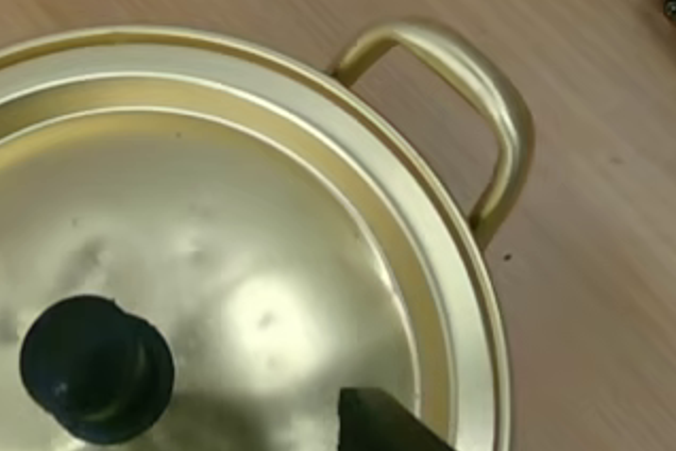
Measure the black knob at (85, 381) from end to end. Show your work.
Actual size ≈ 2.4 cm
Edge pixels: (54, 416), (141, 320)
Size in pixels = √((141 - 54)² + (416 - 320)²) = 130 px
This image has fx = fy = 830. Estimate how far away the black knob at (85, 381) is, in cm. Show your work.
Depth = focal length × actual size / size in pixels = 830 × 2.4 / 130 = 15.3 cm
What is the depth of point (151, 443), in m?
0.172
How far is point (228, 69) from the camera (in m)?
0.200
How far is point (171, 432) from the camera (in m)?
0.173
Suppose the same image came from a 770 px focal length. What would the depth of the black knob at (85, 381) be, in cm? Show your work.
Depth = focal length × actual size / size in pixels = 770 × 2.4 / 130 = 14.2 cm
